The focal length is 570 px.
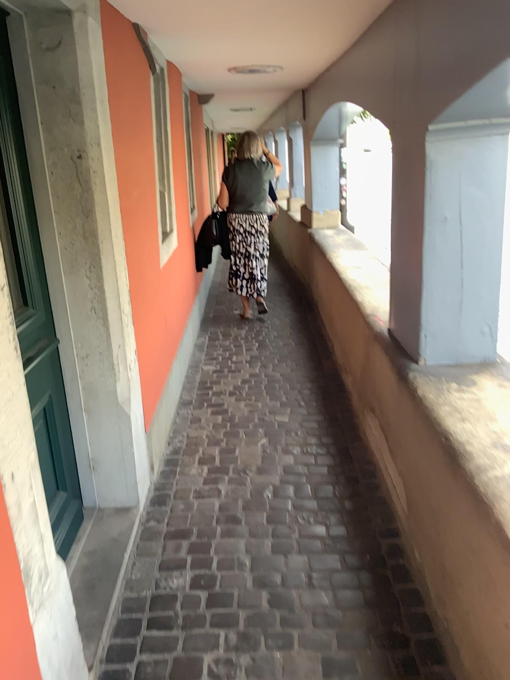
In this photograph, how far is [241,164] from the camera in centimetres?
482

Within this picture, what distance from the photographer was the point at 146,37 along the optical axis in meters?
2.62

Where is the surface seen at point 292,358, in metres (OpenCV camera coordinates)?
(0.29, 0.20, 4.27)

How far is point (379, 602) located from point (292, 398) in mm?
1757

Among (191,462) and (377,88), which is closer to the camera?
(377,88)

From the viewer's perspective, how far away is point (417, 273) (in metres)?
2.15

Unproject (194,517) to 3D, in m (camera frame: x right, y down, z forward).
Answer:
(-0.25, 0.78, 2.38)

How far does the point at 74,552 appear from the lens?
2.09 meters

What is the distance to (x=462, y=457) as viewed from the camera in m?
1.59

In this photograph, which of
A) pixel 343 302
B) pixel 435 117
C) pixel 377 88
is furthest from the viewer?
pixel 343 302

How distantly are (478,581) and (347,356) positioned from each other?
7.15ft

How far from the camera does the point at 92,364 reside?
7.13 feet

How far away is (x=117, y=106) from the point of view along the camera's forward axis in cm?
224

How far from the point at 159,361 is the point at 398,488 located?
1269 millimetres

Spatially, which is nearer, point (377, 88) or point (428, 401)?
point (428, 401)

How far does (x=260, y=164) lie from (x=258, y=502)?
3225 mm

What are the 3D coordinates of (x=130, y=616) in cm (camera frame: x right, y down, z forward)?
(-41, 93, 187)

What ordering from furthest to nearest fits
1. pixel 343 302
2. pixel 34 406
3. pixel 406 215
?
pixel 343 302 → pixel 406 215 → pixel 34 406

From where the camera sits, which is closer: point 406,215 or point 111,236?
point 111,236

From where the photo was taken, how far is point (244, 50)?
3105mm

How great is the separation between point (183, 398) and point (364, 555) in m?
1.78

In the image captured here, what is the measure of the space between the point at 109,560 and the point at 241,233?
3.36 meters

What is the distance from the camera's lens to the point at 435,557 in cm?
176
